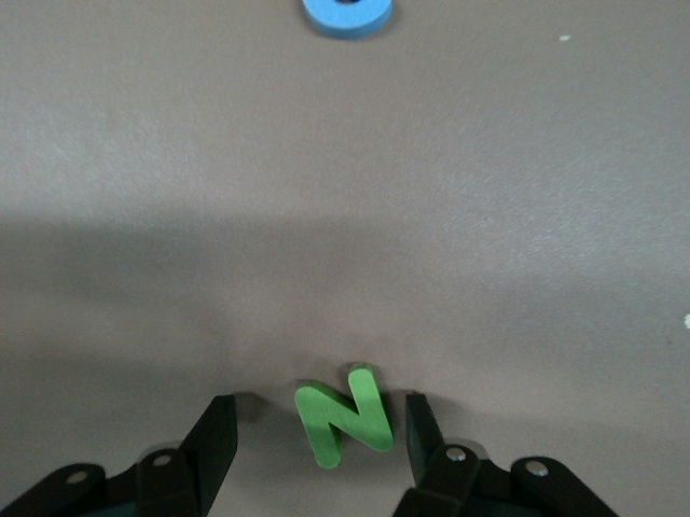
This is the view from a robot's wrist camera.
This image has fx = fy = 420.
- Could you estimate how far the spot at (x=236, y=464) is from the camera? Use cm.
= 15.9
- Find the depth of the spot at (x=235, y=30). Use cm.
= 15.0
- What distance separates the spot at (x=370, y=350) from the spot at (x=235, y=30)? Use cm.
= 12.7
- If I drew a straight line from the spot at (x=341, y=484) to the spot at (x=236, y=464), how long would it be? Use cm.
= 4.1
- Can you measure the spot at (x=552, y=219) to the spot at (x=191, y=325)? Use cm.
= 13.8
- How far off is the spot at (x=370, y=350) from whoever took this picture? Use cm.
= 15.4
